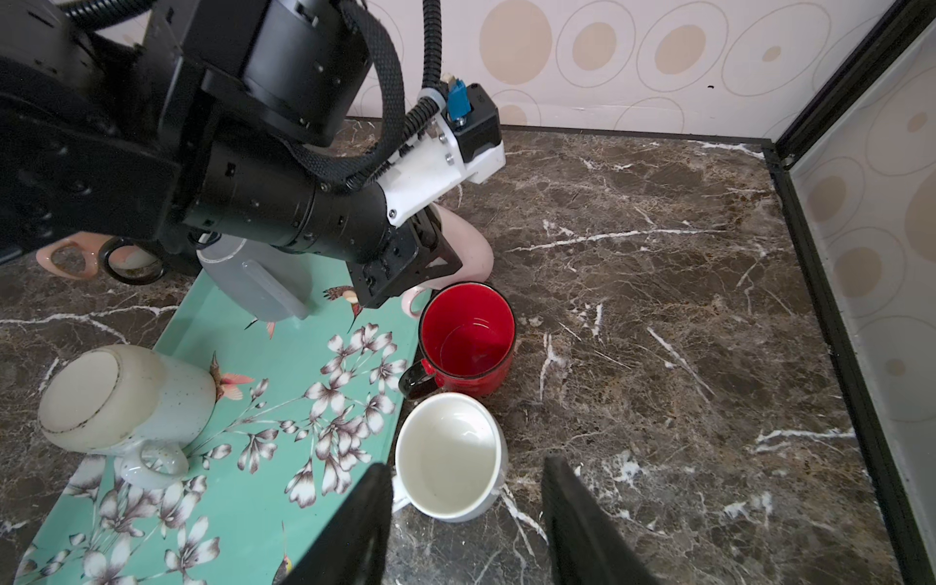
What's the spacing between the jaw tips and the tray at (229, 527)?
about 34.4 centimeters
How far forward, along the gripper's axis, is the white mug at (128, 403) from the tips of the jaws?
about 14.4 centimeters
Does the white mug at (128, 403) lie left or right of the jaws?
left
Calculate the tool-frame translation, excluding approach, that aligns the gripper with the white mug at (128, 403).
29.0 centimeters left, 11.7 centimeters down
